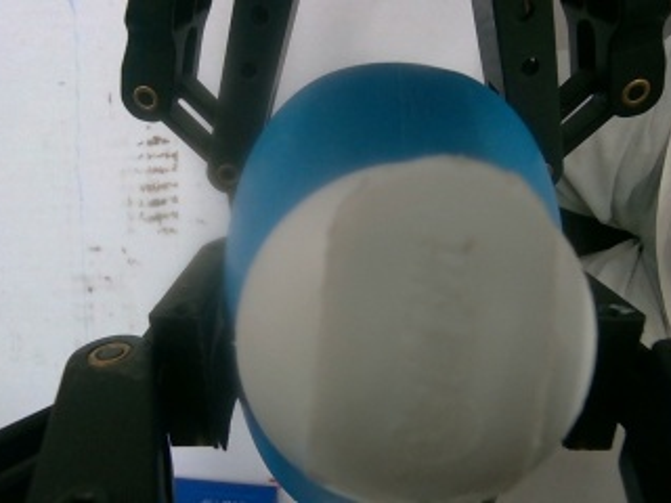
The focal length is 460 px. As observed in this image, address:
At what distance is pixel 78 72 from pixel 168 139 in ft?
0.28

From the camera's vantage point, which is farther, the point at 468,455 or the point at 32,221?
the point at 32,221

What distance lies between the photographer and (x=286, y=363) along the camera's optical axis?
0.06m

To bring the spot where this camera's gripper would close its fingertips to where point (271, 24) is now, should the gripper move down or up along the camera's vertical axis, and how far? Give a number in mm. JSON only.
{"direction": "up", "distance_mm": 52}

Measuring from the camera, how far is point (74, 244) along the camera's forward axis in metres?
0.34

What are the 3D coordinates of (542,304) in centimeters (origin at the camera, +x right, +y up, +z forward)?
(2.7, -0.7, 6.1)

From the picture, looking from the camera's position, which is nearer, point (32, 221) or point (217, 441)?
point (217, 441)

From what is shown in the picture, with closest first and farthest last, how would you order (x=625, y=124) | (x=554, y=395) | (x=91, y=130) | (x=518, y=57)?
(x=554, y=395) → (x=518, y=57) → (x=91, y=130) → (x=625, y=124)

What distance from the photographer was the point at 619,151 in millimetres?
428

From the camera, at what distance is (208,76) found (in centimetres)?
32.5

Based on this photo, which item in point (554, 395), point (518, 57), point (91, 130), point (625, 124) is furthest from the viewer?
point (625, 124)

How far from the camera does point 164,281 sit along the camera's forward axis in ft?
1.12

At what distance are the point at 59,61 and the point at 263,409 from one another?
0.37m

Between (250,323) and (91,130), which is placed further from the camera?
(91,130)

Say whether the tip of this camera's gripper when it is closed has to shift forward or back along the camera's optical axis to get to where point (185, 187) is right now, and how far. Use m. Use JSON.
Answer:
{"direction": "forward", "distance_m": 0.221}

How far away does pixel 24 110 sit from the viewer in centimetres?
33.8

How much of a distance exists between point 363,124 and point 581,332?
0.04 meters

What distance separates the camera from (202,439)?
77 millimetres

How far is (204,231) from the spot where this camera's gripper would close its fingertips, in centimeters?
24.8

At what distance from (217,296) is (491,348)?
4.7 centimetres

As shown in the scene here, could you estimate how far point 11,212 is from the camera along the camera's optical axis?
0.35 metres

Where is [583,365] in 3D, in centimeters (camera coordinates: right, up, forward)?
(3.4, -1.6, 6.2)

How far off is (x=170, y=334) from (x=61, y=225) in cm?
32.9

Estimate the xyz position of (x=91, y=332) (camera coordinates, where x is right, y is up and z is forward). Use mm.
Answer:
(-189, -63, 349)

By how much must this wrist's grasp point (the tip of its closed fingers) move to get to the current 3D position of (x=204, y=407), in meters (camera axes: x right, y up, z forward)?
(-0.030, -0.018, -0.038)

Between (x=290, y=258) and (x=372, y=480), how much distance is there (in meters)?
0.03

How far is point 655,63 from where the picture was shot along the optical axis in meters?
0.09
